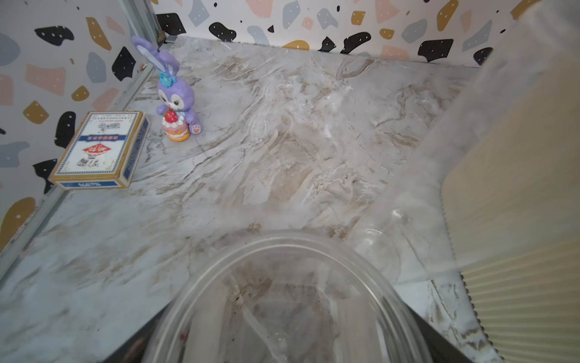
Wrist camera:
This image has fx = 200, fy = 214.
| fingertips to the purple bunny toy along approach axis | 16.9 cm |
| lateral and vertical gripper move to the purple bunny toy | left 11.6 cm, up 7.8 cm |
